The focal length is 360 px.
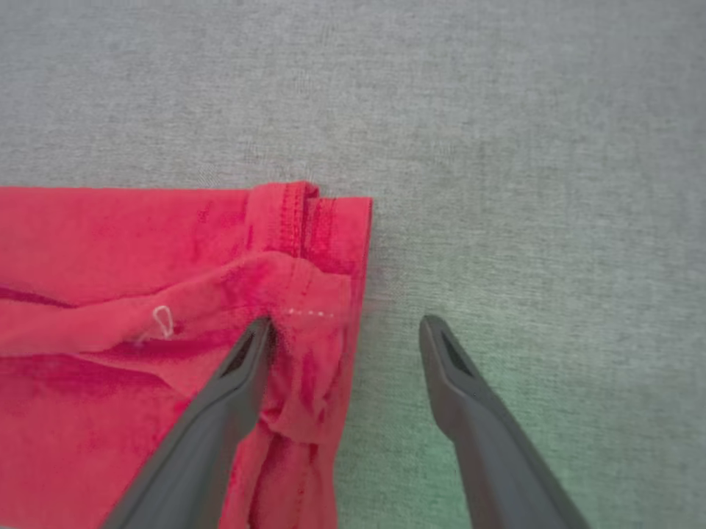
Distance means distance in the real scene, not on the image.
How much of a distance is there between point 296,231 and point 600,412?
0.11 meters

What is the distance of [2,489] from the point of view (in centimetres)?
12.1

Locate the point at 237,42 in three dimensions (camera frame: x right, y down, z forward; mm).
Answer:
(-54, -104, 165)

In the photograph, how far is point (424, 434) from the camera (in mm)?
117

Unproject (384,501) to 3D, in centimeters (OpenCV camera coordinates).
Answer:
(1.0, 7.4, 11.4)

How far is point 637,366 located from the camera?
0.11 m

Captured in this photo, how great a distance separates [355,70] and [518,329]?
0.394ft

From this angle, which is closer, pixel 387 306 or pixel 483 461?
pixel 483 461

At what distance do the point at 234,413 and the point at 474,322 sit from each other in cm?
8.1

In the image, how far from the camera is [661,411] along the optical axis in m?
0.11

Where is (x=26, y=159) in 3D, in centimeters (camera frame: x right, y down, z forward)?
(-15.3, -4.9, 15.9)

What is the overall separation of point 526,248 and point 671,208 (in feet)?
0.17

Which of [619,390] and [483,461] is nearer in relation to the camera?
[483,461]

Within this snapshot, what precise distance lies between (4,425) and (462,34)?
0.782 ft

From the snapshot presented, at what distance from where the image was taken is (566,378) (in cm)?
11.6

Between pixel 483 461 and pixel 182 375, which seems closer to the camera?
pixel 483 461

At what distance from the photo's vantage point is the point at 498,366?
0.388 ft

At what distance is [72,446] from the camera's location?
4.80 inches

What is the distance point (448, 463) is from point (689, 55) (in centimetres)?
18.3

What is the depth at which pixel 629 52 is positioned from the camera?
146 millimetres

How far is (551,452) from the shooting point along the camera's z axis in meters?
0.11
